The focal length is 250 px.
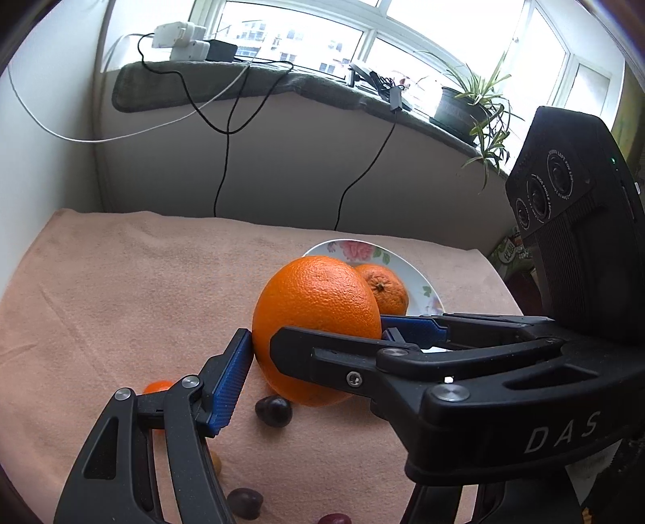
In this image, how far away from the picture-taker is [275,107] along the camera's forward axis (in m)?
0.33

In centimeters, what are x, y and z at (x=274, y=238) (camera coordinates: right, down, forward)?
(-5.4, -3.6, 30.6)

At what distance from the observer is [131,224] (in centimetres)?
24.2

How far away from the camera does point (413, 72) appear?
2.939 ft

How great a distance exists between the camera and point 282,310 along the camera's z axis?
0.10 metres

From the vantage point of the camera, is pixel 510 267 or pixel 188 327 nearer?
pixel 188 327

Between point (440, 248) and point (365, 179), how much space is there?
0.20 meters

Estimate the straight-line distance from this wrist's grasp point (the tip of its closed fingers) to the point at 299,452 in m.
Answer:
0.11

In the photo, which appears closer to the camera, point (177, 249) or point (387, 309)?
point (387, 309)

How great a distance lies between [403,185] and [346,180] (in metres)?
0.14

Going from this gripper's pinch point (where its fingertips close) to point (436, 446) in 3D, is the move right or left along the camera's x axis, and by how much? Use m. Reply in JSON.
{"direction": "right", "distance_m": 0.023}

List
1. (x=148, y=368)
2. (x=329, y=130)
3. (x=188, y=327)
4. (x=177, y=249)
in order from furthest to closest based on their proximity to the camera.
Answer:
(x=329, y=130)
(x=177, y=249)
(x=188, y=327)
(x=148, y=368)

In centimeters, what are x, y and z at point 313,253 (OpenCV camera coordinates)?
(-0.5, -1.5, 26.1)

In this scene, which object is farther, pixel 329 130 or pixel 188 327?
pixel 329 130

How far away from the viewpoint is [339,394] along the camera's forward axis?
0.10 m

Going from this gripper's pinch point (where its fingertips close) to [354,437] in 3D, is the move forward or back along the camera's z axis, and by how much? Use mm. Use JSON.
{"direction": "forward", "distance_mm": 36}

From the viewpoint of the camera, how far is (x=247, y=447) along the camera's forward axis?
0.462ft

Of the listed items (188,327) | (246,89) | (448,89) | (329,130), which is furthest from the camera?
(448,89)

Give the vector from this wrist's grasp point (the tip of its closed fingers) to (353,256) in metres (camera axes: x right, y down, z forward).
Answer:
(0.043, -0.047, 0.163)

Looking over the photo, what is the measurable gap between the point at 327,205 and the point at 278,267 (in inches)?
9.84

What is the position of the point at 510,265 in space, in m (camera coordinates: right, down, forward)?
(0.705, -0.007, 0.699)

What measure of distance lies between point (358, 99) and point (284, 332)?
40.4 cm

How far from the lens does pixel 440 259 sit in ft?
1.32

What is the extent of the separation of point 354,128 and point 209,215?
310 millimetres

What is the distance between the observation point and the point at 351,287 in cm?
10.8

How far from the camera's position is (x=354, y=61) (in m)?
0.56

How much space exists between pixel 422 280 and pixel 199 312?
0.26 m
